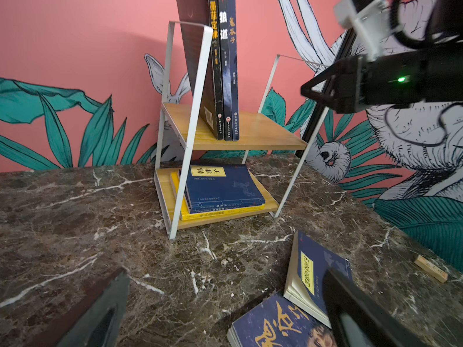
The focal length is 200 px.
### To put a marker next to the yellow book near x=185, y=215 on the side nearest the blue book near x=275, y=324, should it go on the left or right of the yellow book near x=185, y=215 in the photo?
right

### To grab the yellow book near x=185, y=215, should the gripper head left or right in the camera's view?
left

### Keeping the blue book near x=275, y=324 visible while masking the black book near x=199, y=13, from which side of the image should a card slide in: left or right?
left

